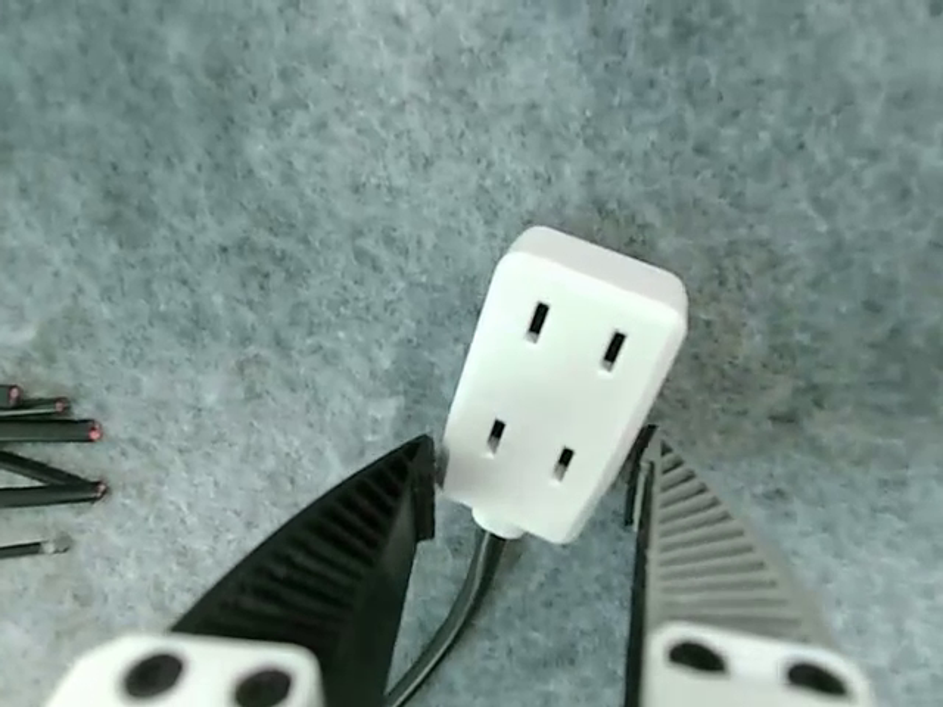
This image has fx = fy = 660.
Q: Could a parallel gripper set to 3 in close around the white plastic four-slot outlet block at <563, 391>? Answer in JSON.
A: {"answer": true}
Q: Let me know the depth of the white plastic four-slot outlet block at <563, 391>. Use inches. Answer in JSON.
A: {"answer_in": 4.2}
